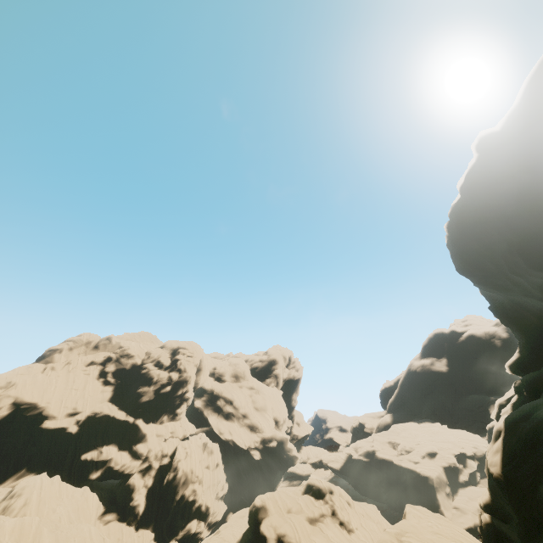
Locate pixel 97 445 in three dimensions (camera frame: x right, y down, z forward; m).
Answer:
(-30.46, 30.32, 47.44)

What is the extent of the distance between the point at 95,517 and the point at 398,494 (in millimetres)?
54362

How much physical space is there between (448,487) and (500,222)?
5049 cm

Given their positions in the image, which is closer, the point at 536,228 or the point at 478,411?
the point at 536,228

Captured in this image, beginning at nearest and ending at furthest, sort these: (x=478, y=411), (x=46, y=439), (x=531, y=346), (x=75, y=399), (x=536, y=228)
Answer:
1. (x=536, y=228)
2. (x=531, y=346)
3. (x=46, y=439)
4. (x=75, y=399)
5. (x=478, y=411)

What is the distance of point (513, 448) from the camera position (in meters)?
23.1

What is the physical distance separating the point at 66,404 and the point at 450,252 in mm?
67587

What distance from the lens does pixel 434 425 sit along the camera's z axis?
2803 inches

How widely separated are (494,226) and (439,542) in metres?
27.6

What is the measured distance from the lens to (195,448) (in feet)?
176

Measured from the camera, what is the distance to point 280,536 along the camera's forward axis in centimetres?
2900

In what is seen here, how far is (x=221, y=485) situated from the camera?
188 ft

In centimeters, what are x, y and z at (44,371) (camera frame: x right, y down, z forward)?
(-4509, 1981, 5394)

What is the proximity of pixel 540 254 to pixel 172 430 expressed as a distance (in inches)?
2460

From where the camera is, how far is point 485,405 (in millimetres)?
73500

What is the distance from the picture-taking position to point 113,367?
5934 centimetres

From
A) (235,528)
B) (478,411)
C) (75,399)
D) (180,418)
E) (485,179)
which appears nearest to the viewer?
(485,179)

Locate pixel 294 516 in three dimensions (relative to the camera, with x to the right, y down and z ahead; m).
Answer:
(2.70, 28.30, 31.39)

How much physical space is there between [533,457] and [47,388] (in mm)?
66993

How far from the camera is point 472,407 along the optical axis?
7594 cm

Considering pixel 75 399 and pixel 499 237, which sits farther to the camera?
pixel 75 399

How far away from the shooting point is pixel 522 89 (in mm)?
25016

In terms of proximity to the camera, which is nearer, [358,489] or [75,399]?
[75,399]
